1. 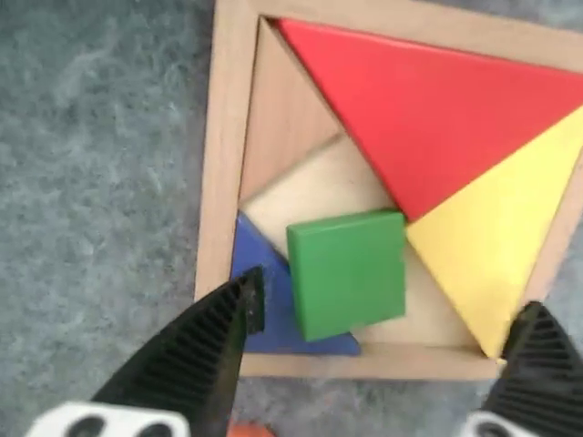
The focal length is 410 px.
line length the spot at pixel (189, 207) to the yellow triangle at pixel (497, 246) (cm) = 10.3
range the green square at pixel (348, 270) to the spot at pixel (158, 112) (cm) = 7.5
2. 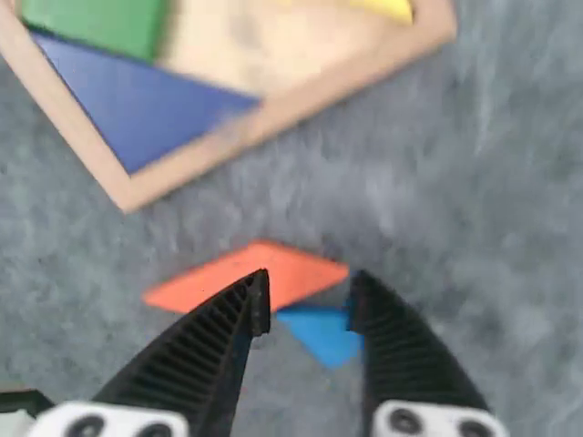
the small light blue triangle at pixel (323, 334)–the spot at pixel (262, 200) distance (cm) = 6.1
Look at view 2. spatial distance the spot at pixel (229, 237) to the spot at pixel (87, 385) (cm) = 8.9
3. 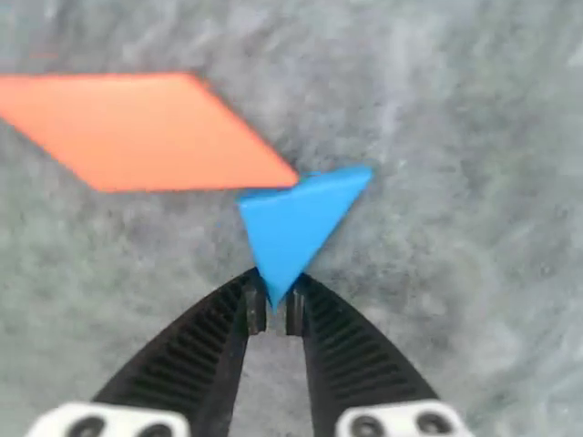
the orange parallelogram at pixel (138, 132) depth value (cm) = 9.7
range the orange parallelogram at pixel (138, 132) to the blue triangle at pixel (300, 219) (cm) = 4.5
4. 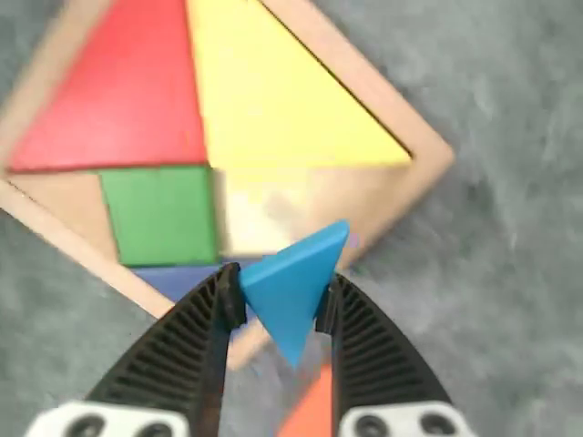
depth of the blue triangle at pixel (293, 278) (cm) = 11.8
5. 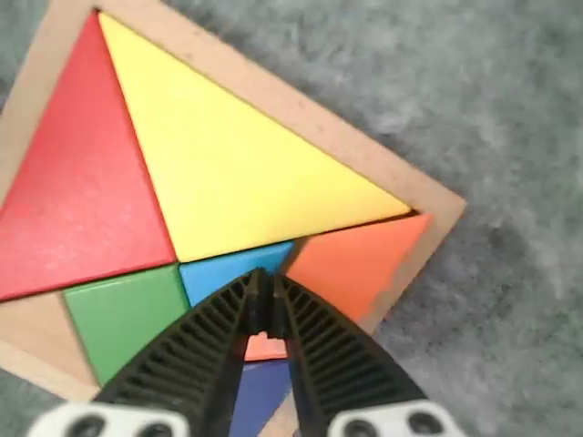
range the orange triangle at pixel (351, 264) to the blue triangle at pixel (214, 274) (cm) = 4.2
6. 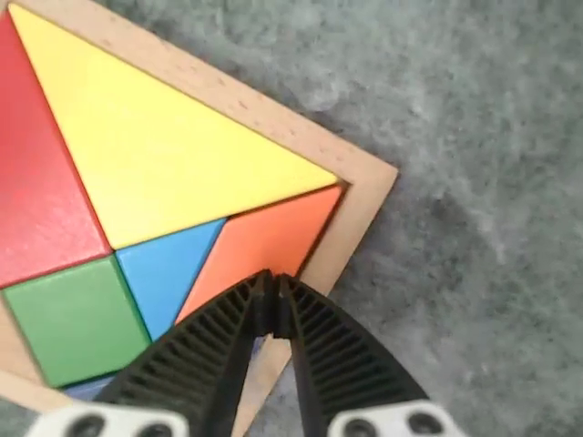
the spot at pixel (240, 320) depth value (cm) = 10.5
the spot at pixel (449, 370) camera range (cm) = 14.1
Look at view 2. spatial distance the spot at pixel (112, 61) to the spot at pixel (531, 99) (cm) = 14.5
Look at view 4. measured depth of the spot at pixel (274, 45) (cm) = 13.2
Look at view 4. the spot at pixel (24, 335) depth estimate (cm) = 18.4
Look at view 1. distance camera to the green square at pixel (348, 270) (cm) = 13.0
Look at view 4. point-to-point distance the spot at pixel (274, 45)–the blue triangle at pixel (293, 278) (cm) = 7.4
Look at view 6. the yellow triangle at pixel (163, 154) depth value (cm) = 12.1
